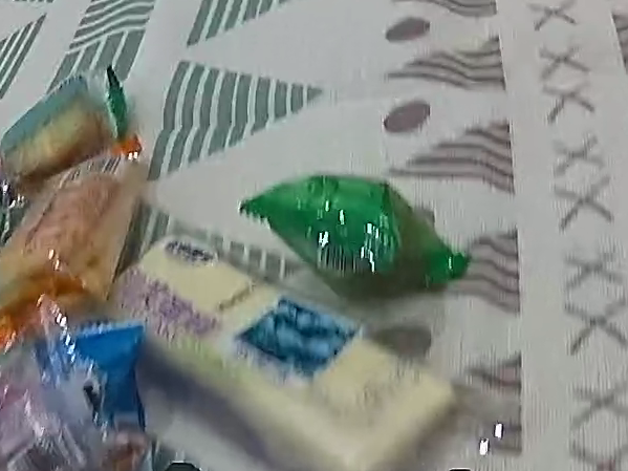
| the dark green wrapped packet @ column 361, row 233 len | 55 millimeters. |
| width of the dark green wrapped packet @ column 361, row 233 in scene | 33 millimeters. |
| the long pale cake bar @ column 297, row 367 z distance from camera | 207 millimeters. |
